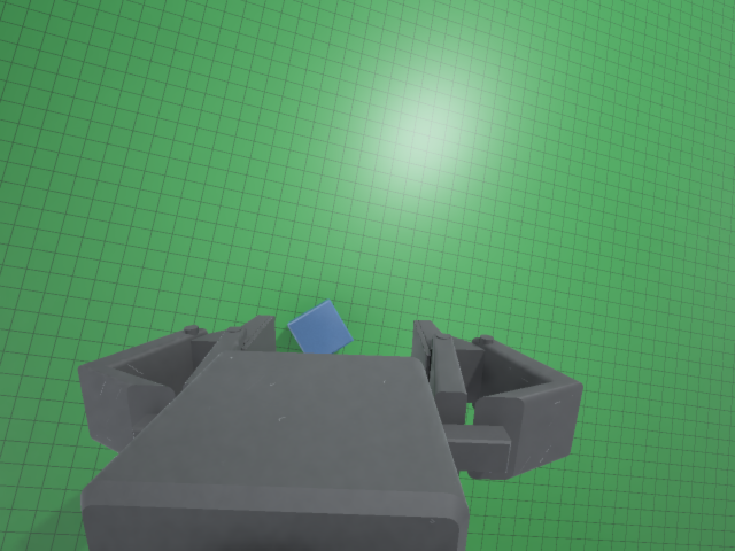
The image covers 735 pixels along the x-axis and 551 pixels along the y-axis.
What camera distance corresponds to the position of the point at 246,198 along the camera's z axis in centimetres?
20.5

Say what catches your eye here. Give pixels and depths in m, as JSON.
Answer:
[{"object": "cube", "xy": [320, 330], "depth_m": 0.181}]

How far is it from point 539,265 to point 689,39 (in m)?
0.26

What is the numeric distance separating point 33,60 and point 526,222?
333 mm

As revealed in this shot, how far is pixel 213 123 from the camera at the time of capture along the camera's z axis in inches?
8.05

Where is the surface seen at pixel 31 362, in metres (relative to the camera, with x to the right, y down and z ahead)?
(-0.188, 0.048, 0.178)

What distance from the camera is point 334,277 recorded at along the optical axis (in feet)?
0.69

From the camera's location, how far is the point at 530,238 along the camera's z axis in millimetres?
240

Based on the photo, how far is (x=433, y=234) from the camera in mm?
226

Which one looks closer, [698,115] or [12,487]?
[12,487]

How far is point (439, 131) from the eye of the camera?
232 mm

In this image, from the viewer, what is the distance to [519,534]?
0.732 feet

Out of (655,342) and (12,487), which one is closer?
(12,487)

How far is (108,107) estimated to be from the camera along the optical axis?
0.636 ft

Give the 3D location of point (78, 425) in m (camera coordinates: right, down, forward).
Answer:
(-0.163, 0.085, 0.180)

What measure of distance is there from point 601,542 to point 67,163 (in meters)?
0.44

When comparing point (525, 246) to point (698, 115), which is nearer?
point (525, 246)

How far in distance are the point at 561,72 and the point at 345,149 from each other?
0.623ft
